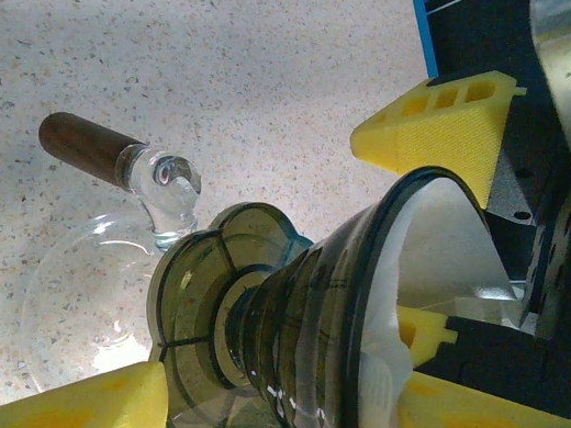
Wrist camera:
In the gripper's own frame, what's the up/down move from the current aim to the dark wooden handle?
Up: 0.023m
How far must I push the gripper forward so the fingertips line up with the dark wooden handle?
0.104m
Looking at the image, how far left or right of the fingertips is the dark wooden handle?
Left: 0.073m
